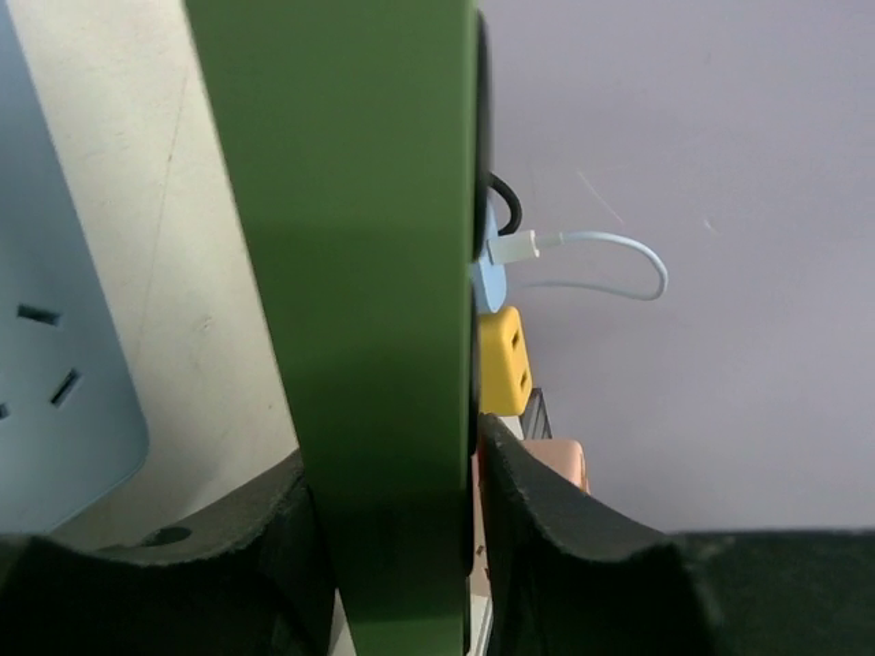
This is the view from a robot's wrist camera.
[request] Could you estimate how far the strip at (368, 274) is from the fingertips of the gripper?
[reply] Approx. 8.6 centimeters.
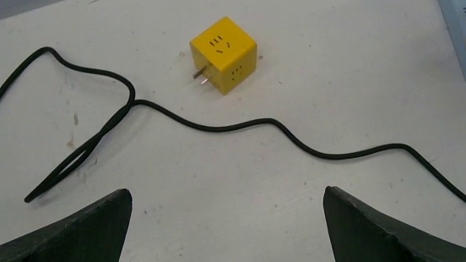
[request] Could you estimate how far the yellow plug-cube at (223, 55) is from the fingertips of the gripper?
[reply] Approx. 26.4 centimeters.
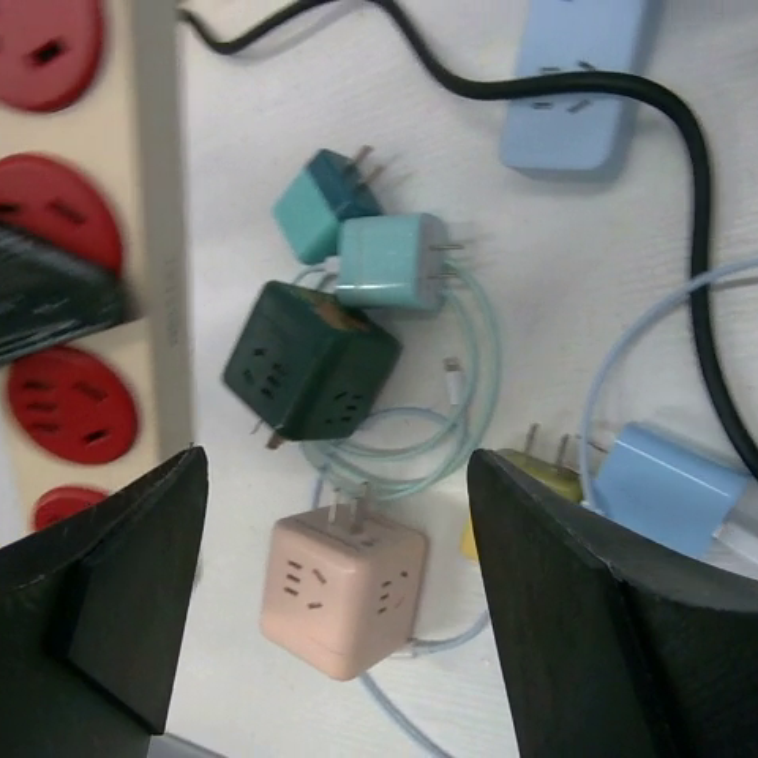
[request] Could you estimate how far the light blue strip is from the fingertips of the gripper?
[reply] Approx. 16.1 centimeters.
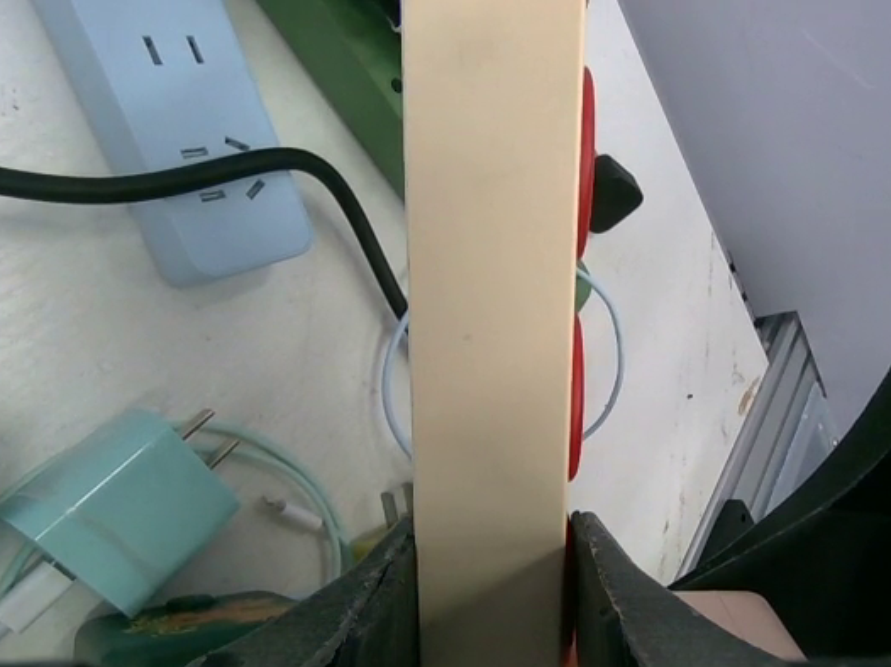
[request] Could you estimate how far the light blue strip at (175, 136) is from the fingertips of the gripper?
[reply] Approx. 14.9 centimeters.
